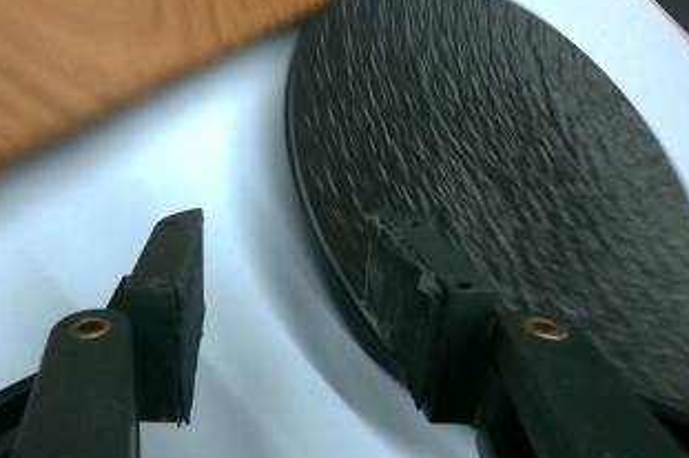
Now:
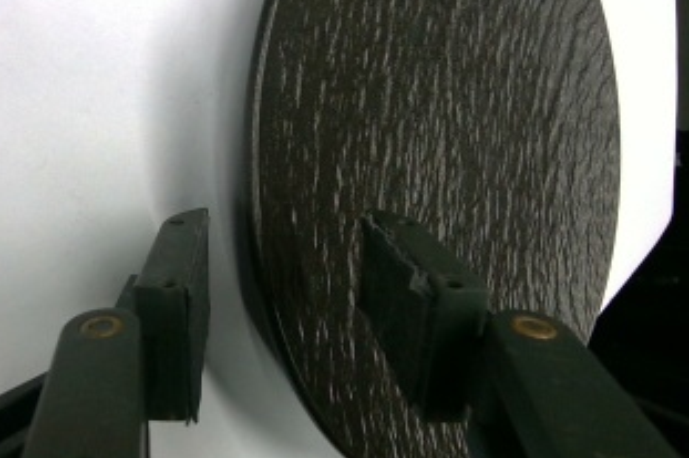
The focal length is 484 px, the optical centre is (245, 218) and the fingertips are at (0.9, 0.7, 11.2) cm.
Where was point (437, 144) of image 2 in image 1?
[461, 176]
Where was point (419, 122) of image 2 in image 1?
[438, 169]
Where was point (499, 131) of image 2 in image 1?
[512, 144]
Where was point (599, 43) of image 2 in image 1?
[559, 44]
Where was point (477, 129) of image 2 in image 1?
[490, 150]
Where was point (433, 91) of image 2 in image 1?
[437, 142]
